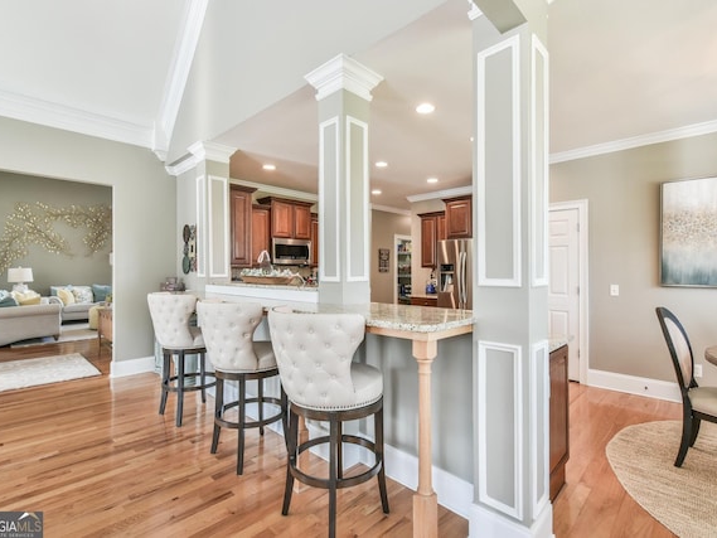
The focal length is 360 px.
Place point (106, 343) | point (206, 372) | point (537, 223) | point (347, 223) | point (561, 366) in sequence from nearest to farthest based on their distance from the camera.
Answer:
point (537, 223), point (561, 366), point (347, 223), point (206, 372), point (106, 343)

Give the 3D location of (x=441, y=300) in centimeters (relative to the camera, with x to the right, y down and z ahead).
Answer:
(126, 47, 546)

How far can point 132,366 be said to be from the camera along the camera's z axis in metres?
4.57

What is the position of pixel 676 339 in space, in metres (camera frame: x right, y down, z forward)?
(2.17, 0.48, 2.44)

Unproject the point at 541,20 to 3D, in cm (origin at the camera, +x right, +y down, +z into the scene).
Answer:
(86, -116, 169)

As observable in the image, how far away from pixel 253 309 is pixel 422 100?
2.00 metres

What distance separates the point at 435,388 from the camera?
2.00m

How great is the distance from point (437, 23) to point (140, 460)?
127 inches

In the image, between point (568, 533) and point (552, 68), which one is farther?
point (552, 68)

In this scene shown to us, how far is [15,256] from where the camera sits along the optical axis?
26.3 ft

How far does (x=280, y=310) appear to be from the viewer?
187cm

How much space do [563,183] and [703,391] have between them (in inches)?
101

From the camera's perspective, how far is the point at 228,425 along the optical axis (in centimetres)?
239

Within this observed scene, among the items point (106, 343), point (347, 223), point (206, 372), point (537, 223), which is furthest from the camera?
point (106, 343)

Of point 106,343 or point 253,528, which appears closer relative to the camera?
point 253,528

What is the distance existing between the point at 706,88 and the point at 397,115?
91.6 inches

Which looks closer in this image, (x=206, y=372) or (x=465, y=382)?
(x=465, y=382)

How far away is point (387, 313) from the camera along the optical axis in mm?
2034

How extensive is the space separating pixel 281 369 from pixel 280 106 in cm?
214

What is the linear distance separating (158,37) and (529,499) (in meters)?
5.38

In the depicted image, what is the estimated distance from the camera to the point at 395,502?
1.99 m

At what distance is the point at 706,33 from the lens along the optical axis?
206 cm

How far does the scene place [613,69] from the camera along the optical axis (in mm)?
2440
